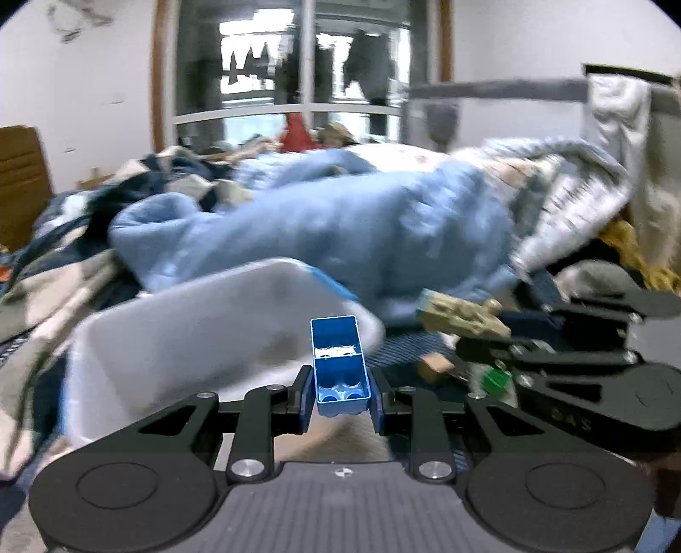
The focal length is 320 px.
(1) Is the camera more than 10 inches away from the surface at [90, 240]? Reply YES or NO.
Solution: YES.
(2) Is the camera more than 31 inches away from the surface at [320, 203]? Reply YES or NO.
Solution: NO.
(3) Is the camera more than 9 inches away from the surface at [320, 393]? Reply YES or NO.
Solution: NO.
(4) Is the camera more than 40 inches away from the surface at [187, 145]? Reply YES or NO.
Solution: YES.
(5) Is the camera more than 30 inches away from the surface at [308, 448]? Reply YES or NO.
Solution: NO.
